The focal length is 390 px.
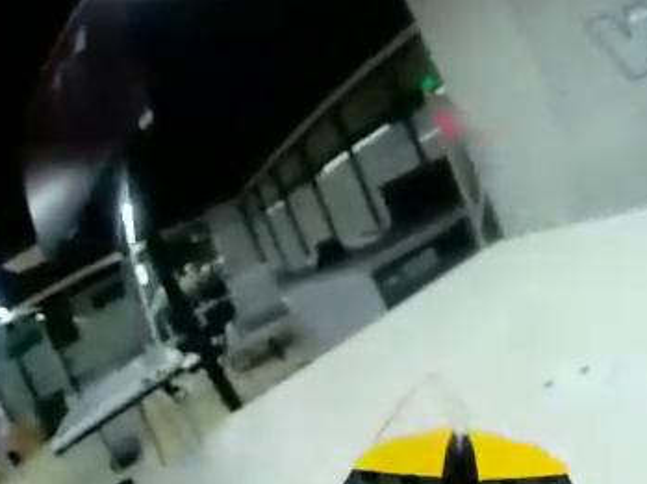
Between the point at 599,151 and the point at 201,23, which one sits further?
the point at 201,23

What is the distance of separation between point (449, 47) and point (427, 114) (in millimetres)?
944

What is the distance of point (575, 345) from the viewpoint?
327 mm

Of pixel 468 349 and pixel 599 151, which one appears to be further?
pixel 599 151

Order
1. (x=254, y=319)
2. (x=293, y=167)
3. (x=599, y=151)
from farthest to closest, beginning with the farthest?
(x=293, y=167), (x=254, y=319), (x=599, y=151)

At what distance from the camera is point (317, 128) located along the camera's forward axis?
4.462 m

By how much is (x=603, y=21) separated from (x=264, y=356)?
3.517 metres

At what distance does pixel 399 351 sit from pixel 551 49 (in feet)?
7.978

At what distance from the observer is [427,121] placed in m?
3.361

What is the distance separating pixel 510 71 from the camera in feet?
7.003

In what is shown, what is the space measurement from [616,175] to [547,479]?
261.3 cm

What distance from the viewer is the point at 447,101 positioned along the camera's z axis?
258.3 cm

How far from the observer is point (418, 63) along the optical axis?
3.203m

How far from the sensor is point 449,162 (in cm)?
263.7

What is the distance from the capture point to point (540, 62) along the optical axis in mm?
2028

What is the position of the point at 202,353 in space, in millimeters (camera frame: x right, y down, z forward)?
(-242, 204, 715)

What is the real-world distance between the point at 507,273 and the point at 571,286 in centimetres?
22.3

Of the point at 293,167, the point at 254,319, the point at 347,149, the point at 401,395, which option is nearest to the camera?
the point at 401,395

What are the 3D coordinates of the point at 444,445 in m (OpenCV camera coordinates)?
(0.030, 0.056, 0.094)

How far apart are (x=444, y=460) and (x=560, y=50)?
270.9 cm

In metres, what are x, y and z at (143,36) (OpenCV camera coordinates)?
(-1.462, -1.463, 2.435)

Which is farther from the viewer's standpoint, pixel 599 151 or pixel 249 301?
pixel 249 301

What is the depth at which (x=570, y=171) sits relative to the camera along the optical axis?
2.044 meters
